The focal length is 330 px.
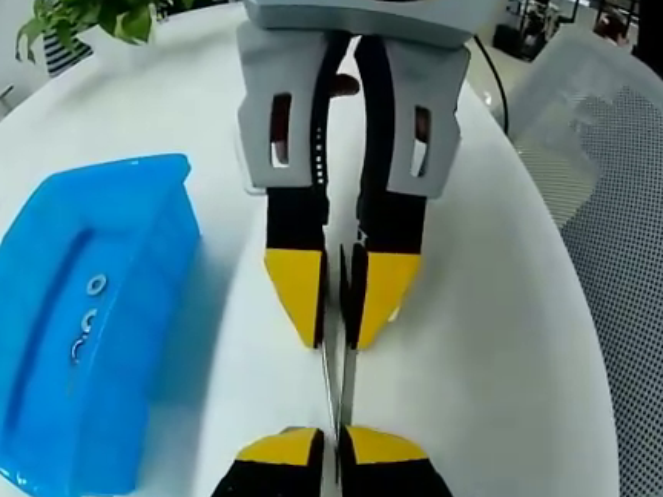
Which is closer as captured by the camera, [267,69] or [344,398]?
[267,69]

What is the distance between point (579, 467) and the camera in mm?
95

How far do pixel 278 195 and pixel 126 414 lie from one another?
0.105 meters

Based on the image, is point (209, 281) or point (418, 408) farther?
point (209, 281)

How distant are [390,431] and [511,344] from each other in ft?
0.256

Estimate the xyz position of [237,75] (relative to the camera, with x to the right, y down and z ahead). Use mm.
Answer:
(-124, -234, 378)

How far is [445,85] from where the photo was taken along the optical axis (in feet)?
0.342

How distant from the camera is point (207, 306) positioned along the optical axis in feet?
0.506

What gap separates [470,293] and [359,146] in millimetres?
148

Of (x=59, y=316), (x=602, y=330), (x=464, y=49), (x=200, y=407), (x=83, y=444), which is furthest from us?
(x=602, y=330)

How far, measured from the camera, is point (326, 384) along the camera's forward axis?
0.130m

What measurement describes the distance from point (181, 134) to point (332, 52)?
22.6 centimetres

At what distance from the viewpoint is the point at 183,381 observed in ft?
0.420

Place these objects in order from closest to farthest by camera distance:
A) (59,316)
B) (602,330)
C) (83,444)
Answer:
(83,444) → (59,316) → (602,330)

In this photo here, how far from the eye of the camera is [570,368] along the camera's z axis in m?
0.131

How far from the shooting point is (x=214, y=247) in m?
0.180

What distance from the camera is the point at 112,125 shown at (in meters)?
0.310

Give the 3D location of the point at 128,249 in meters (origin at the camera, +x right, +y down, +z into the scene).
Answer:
(-0.128, -0.003, 0.176)

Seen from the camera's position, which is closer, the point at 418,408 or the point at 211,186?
the point at 418,408

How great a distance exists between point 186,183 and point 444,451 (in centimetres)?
23.3

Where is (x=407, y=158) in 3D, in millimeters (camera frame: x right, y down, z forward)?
(27, -32, 110)

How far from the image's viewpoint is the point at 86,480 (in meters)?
0.062

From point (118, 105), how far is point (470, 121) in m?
0.451
